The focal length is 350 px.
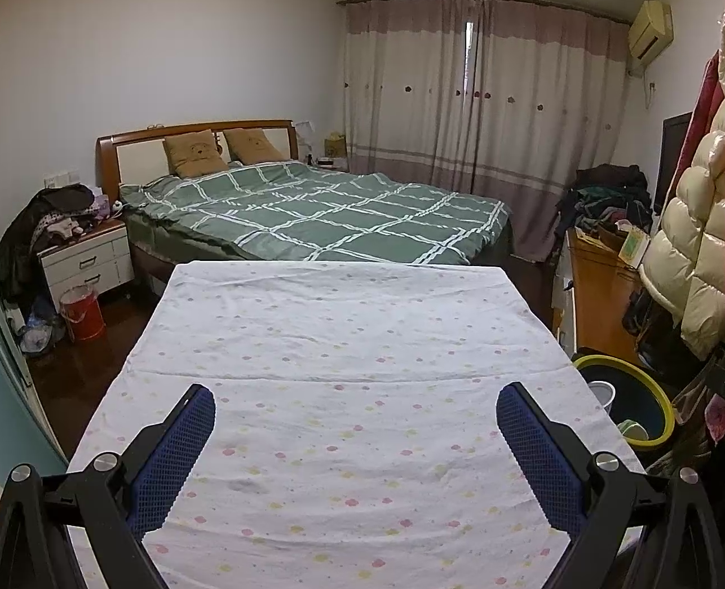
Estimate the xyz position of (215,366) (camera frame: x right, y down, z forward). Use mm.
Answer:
(-179, 88, 391)

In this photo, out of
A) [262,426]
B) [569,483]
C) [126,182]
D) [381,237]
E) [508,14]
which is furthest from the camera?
[508,14]

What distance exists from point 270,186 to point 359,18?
239.4cm

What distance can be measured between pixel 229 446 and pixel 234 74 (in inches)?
118.07

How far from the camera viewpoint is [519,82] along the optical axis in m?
2.459

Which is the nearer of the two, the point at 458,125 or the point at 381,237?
the point at 381,237

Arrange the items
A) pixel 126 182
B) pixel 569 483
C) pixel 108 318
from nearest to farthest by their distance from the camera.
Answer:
pixel 569 483 < pixel 108 318 < pixel 126 182

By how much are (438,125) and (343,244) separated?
7.768 feet

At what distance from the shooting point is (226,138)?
96.15 inches

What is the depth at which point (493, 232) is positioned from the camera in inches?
67.29

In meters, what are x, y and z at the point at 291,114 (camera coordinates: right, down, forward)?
(-0.684, -1.769, 3.039)

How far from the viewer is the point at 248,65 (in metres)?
2.402

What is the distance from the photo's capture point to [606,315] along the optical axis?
0.968 m

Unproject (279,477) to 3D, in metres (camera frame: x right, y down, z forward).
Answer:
(-0.072, 0.161, 0.269)

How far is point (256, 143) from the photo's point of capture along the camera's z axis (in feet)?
8.412

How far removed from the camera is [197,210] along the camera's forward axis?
1.607 metres

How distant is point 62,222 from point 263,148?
1.731 meters

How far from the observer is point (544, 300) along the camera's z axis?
2300 mm

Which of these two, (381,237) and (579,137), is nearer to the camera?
(381,237)

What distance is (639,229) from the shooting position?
1428 mm

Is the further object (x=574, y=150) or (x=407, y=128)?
(x=407, y=128)

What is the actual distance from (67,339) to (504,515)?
2.112 m

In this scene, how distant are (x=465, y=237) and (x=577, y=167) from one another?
2024 millimetres
